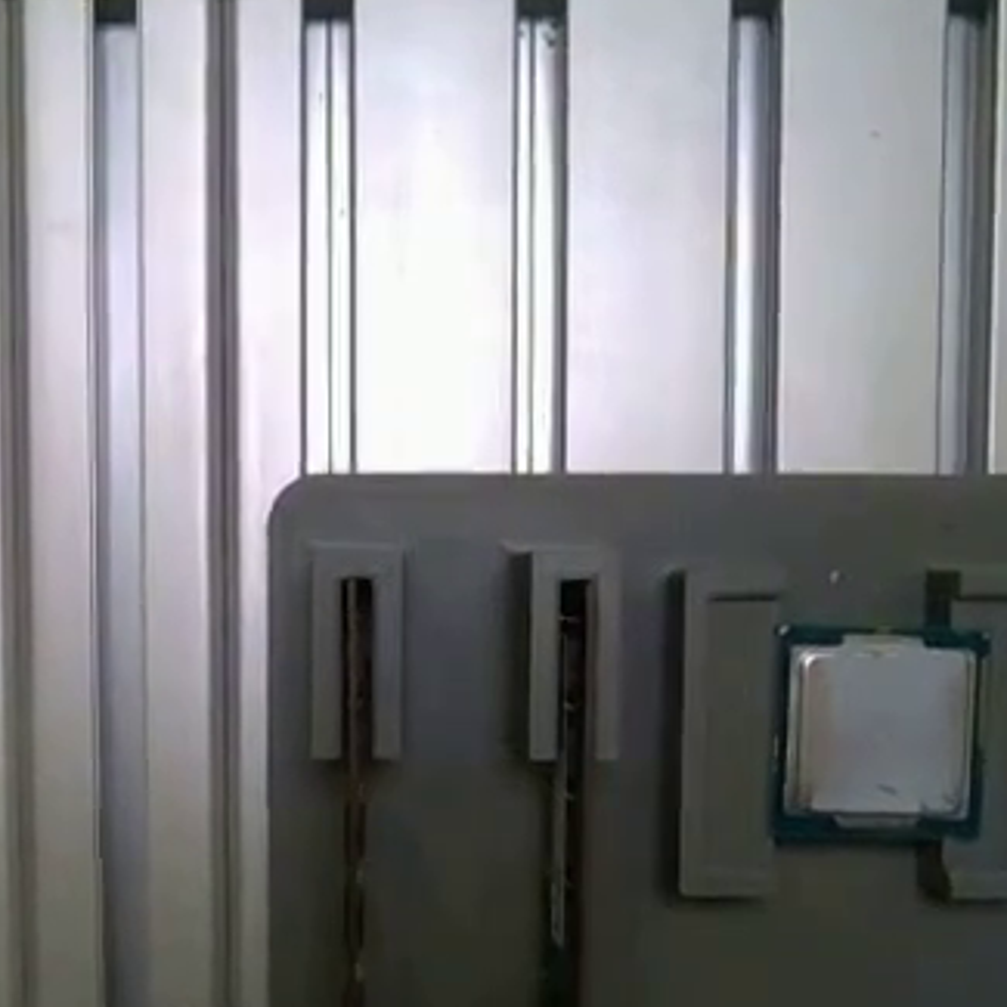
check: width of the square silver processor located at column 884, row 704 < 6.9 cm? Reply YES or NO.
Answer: YES
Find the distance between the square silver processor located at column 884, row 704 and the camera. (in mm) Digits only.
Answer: 209
